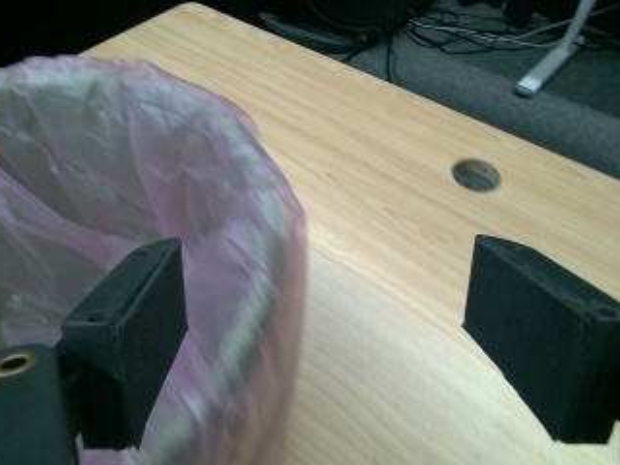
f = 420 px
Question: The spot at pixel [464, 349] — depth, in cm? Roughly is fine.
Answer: 33 cm

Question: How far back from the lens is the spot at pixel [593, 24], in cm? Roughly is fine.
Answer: 190 cm

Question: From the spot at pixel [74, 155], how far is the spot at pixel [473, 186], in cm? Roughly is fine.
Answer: 37 cm

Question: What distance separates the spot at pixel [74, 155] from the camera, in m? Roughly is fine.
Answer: 0.22 m

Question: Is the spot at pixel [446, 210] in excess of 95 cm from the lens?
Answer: no

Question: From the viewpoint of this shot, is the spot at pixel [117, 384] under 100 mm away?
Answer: yes

